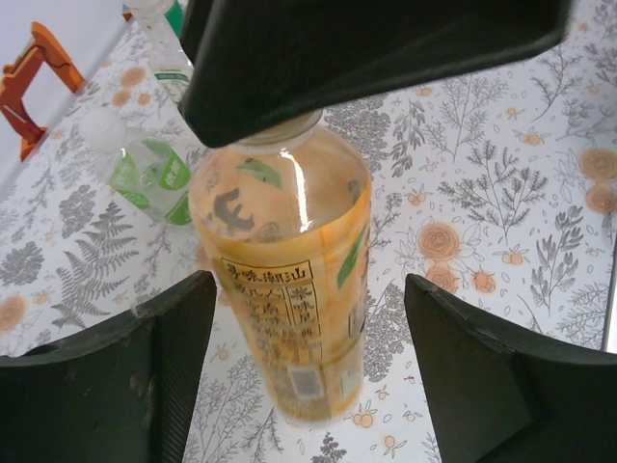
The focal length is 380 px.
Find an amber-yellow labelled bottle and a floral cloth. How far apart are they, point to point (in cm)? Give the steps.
Amber-yellow labelled bottle: pixel (280, 198), depth ≈ 10.9 cm
Floral cloth: pixel (494, 163), depth ≈ 39.7 cm
Gap in the image plane ≈ 21.6 cm
Depth gap = 39.7 - 10.9 = 28.8 cm
Straight-line distance = √(gap in the image plane² + depth gap²) = √(21.6² + 28.8²) = 36.0 cm
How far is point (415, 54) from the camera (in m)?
0.076
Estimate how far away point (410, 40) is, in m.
0.075
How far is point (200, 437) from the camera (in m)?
0.341
